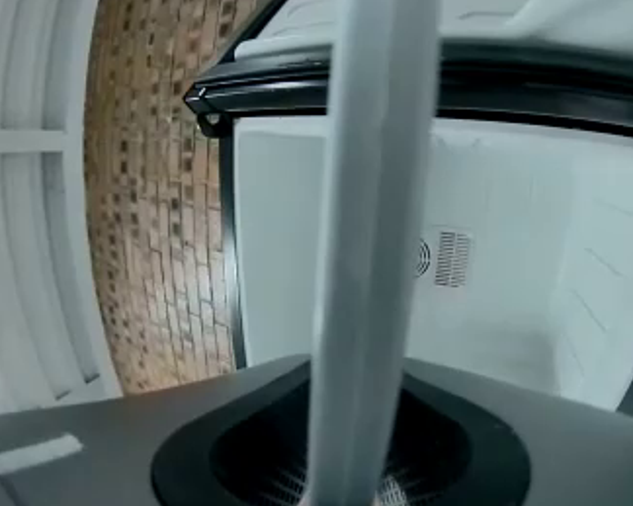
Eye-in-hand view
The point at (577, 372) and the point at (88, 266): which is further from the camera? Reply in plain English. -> The point at (88, 266), I'd say.
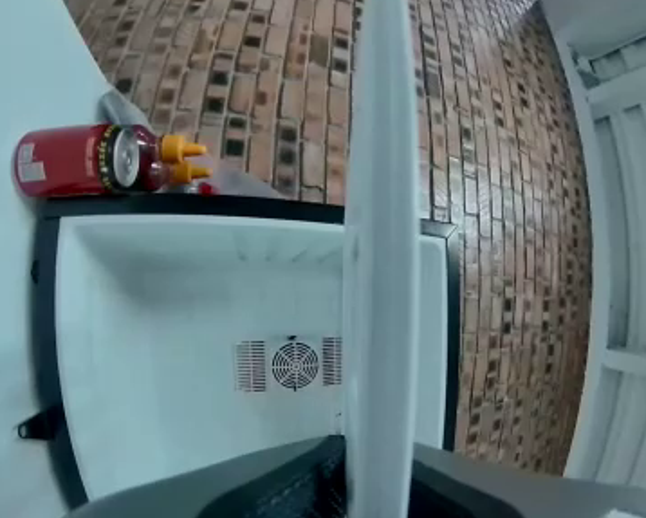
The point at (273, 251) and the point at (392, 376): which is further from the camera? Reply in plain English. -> The point at (273, 251), I'd say.
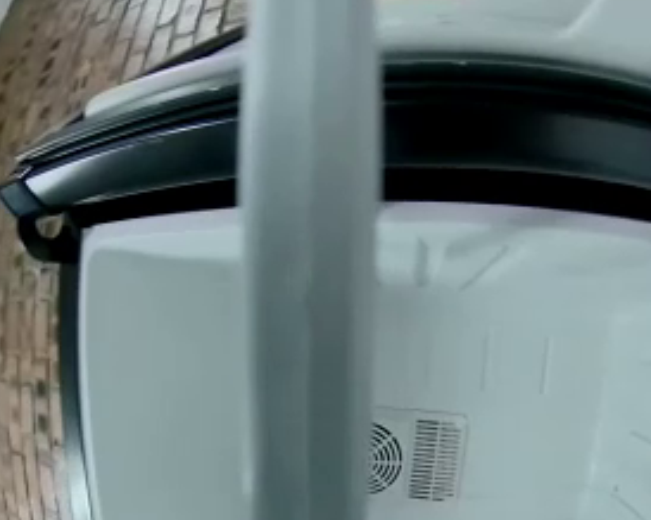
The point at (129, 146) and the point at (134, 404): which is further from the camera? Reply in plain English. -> The point at (134, 404), I'd say.
